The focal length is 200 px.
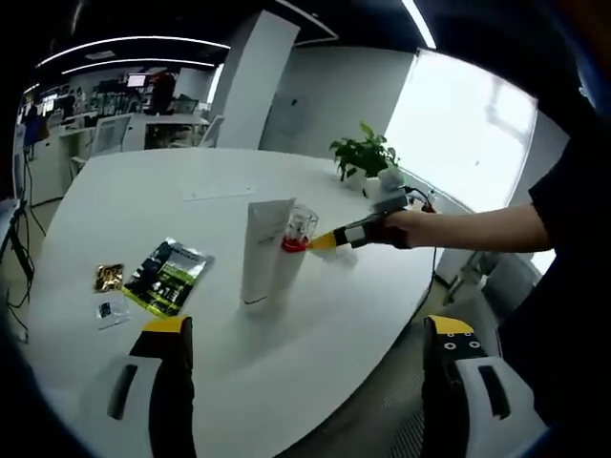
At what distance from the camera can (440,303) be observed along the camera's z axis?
165.0 centimetres

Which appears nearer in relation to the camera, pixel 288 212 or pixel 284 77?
pixel 288 212

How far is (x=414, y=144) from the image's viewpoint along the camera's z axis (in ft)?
6.883

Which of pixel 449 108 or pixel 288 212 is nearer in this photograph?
pixel 288 212

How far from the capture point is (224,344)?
22.5 cm

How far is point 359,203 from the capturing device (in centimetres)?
89.7

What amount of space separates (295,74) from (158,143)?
2.717 m

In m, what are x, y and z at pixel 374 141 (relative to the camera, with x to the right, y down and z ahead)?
(0.366, -0.489, 1.018)

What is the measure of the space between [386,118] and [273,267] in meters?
2.662

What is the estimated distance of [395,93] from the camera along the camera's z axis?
6.650 feet

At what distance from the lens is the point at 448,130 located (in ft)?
5.741

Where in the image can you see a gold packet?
[108, 278]

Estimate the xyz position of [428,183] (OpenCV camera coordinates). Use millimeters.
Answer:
(1421, -541, 2077)

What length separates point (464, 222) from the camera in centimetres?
25.4

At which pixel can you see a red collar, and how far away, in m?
(294, 245), 0.256 m

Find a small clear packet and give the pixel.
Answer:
(108,310)

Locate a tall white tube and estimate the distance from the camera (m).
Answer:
(255,250), 0.219 m

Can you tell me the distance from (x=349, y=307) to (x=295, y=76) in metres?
3.983

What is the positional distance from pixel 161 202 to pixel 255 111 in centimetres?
281.8

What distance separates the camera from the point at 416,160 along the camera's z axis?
6.991ft

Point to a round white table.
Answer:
[115,191]

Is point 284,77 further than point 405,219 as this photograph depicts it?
Yes
